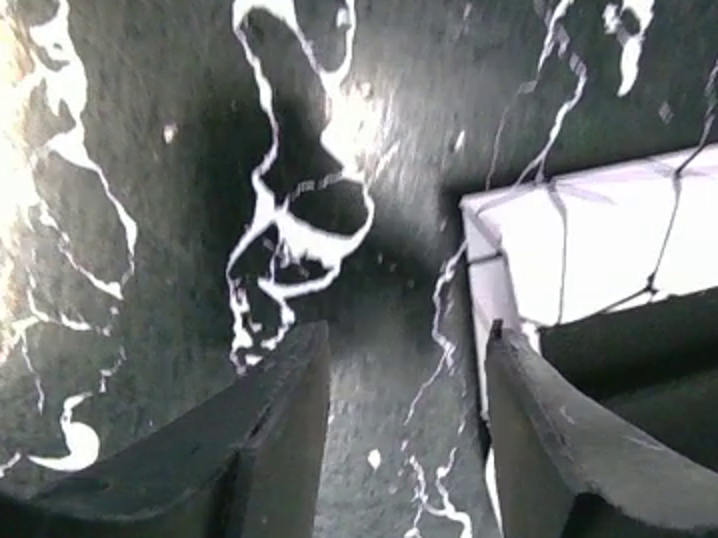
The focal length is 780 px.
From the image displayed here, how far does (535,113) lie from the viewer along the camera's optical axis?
0.166m

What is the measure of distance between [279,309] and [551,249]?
0.194 ft

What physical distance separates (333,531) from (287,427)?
9.1 cm

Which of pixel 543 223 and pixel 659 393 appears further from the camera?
pixel 659 393

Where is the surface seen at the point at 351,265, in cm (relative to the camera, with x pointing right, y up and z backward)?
(-0.1, 0.1, -16.8)

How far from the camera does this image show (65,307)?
0.159 metres

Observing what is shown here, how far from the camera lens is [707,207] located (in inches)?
5.76

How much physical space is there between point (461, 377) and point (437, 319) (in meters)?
0.016

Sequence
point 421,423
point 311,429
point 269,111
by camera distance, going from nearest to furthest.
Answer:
point 311,429
point 269,111
point 421,423

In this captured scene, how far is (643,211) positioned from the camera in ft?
0.475

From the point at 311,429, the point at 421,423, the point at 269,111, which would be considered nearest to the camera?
the point at 311,429

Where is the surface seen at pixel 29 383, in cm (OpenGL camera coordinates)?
(-6.6, -2.3, -16.2)

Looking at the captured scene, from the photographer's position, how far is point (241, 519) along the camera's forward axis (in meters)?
0.078

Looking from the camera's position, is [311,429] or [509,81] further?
[509,81]

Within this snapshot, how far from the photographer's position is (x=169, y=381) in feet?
0.548

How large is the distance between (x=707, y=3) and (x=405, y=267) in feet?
0.295

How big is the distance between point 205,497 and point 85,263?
9.6 centimetres

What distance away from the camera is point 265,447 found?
91mm

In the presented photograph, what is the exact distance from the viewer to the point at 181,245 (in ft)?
0.524

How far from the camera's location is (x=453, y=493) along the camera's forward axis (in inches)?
7.41

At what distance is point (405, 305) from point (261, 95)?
0.179 feet

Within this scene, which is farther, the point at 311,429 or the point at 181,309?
the point at 181,309

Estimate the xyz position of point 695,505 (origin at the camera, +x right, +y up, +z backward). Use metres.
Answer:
(0.030, -0.021, -0.068)
